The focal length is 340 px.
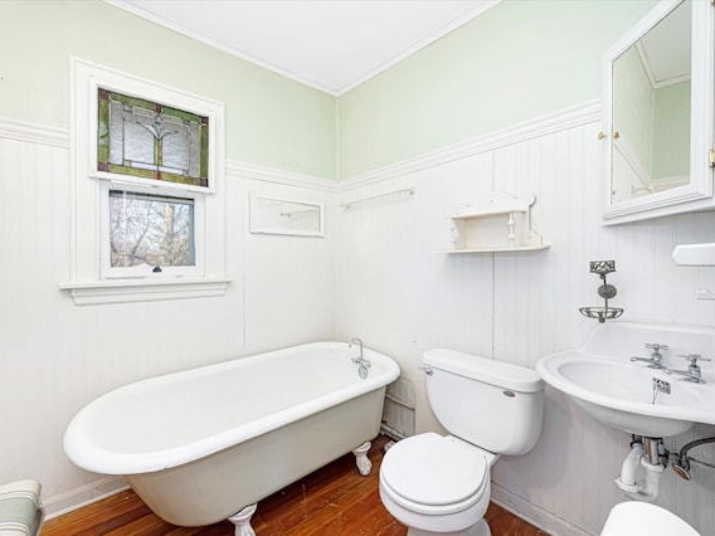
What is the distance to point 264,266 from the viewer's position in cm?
237

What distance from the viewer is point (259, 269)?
2.34 metres

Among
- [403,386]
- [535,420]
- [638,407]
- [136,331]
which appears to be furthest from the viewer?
[403,386]

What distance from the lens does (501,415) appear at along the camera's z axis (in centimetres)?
152

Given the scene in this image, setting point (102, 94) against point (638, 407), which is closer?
point (638, 407)

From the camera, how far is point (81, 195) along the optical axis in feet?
5.51

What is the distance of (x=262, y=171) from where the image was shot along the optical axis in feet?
7.66

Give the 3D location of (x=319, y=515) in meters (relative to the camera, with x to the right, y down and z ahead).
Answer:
(-0.19, 1.21, 1.67)

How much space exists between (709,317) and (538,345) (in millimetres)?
589

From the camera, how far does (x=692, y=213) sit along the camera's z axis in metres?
1.25

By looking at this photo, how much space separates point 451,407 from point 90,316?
1.88 m

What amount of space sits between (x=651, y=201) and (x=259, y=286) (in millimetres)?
2061

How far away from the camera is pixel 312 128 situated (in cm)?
261

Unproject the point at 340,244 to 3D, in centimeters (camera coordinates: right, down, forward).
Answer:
(-14, -19, 274)

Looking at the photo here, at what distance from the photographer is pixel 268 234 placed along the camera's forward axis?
2384 mm

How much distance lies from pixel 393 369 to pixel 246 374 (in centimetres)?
91

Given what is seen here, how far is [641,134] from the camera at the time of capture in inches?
51.0

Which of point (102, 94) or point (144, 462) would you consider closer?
point (144, 462)

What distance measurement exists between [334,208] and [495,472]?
2.03m

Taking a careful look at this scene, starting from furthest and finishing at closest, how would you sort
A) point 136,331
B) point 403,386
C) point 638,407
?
point 403,386, point 136,331, point 638,407

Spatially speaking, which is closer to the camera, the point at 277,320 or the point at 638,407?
the point at 638,407

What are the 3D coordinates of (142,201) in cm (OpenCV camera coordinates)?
(-121, -37, 189)

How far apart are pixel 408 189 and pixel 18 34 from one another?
81.3 inches
